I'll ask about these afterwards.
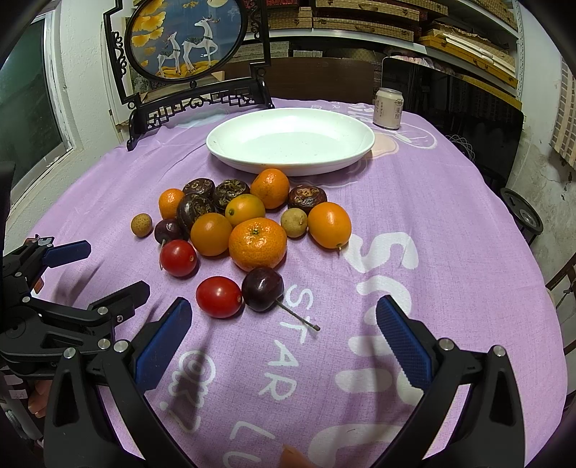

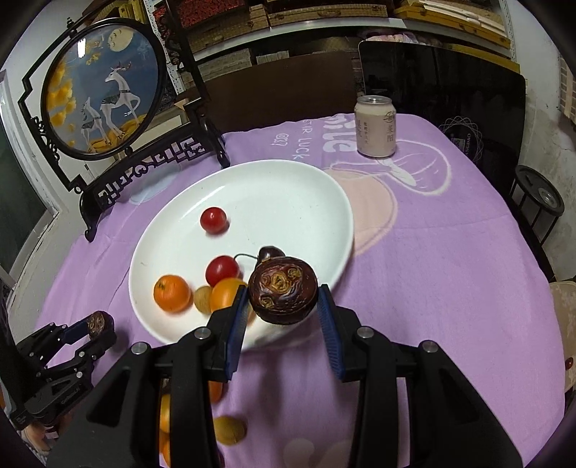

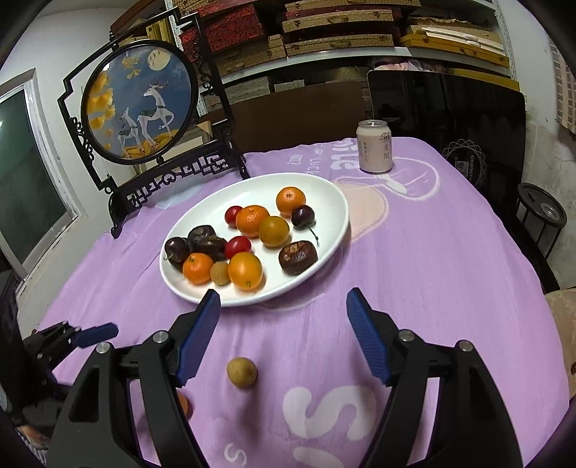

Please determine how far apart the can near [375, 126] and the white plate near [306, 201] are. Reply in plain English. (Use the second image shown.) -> It comes to 6.1 inches.
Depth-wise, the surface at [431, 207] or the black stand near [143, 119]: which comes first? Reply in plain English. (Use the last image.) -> The surface at [431, 207] is closest.
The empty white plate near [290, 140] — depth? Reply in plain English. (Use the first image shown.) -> That's 13.5 inches.
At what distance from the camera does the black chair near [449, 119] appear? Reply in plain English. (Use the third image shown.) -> About 28.3 inches from the camera.
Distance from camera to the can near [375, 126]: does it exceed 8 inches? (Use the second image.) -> Yes.
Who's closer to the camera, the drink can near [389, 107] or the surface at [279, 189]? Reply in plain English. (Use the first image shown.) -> Should be the surface at [279, 189].
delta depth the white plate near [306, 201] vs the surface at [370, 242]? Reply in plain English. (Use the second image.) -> 2.0 inches behind.
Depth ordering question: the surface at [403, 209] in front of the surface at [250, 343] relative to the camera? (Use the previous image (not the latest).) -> No.
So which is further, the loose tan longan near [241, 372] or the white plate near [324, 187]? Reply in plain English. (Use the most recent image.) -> The white plate is more distant.
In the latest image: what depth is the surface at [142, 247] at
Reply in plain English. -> Close to 14.3 inches.
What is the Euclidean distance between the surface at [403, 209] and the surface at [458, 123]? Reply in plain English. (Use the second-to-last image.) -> I'd say 36.6 inches.
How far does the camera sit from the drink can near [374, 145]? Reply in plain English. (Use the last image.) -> It's roughly 13.2 inches from the lens.
